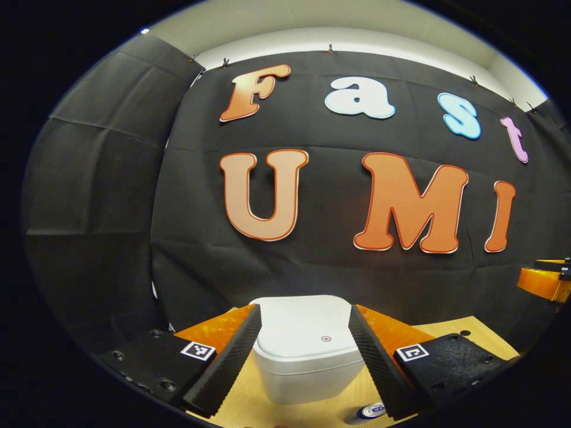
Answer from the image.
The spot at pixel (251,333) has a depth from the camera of 11 cm.
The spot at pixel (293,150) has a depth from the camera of 55 cm.
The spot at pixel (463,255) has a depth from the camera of 43 cm.
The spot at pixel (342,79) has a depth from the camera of 52 cm.
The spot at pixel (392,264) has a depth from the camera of 51 cm.
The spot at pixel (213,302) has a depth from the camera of 72 cm.
